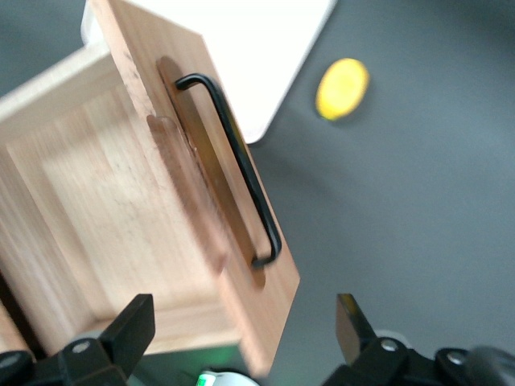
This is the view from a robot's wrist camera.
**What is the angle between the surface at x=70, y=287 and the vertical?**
39 degrees.

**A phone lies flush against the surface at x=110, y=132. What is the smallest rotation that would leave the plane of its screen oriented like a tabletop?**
9 degrees.

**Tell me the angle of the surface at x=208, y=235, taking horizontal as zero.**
87 degrees.

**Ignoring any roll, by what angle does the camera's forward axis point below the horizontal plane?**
65 degrees.

